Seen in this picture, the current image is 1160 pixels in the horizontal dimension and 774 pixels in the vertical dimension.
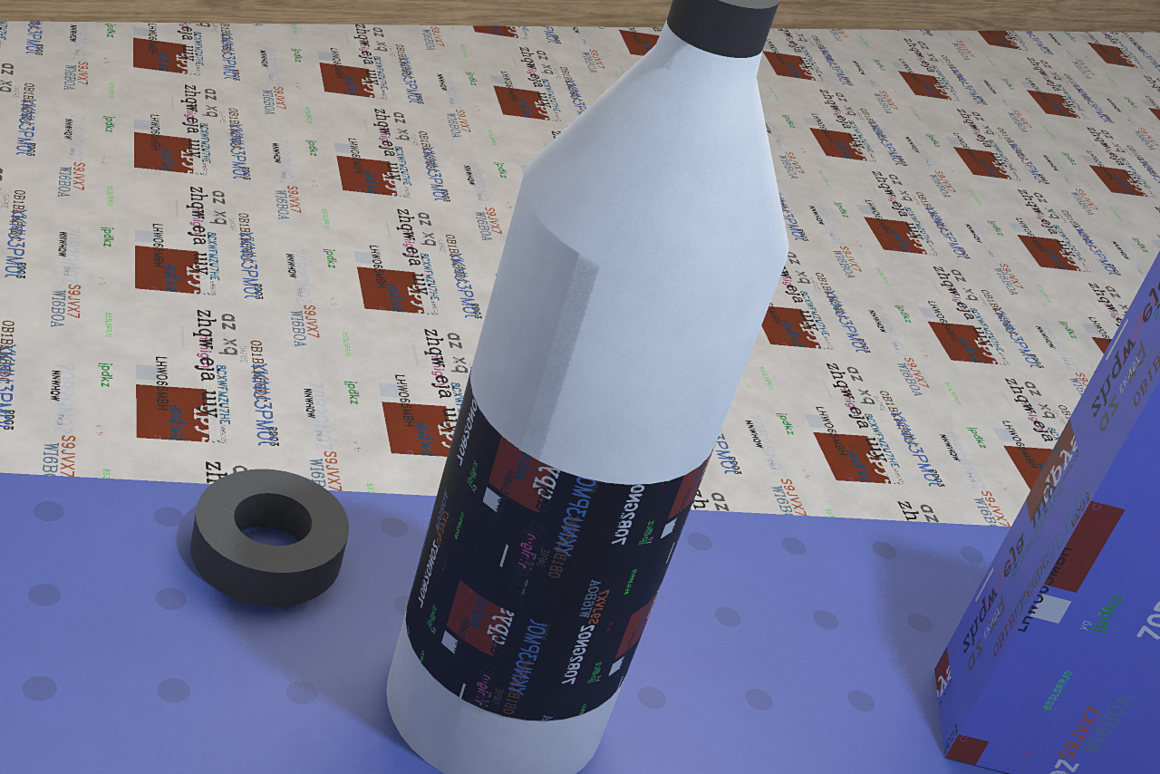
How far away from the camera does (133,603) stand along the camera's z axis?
664 mm

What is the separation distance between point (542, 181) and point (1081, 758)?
360mm

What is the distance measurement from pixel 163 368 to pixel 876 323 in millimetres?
1183

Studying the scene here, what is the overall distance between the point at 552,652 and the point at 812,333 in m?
2.157

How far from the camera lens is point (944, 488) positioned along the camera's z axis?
2456 mm

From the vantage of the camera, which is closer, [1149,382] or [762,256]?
[762,256]

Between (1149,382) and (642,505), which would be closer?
(642,505)

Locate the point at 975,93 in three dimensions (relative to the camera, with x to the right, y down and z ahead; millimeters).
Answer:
(861, -638, 3676)

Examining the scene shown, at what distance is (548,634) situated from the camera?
23.14 inches

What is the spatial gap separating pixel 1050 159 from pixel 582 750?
10.088ft

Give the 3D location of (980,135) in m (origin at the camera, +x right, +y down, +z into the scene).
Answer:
(0.830, -0.522, 3.503)

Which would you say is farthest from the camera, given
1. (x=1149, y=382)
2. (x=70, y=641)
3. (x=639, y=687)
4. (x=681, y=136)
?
(x=639, y=687)

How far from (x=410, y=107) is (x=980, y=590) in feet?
7.775

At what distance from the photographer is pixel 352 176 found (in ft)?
8.969

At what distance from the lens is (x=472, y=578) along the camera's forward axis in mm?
586

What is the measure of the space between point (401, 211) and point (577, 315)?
2203 mm

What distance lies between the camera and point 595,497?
21.69 inches

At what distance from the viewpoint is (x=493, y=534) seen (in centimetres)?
57.1

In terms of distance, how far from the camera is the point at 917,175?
3.274 meters

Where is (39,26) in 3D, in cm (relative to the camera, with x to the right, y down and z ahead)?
(-91.6, -61.1, 286.3)

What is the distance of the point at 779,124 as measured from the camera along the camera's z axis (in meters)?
3.299

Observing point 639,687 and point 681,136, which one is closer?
point 681,136

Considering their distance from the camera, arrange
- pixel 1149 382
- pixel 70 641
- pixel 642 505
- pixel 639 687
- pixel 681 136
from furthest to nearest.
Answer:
pixel 639 687 > pixel 70 641 > pixel 1149 382 > pixel 642 505 > pixel 681 136
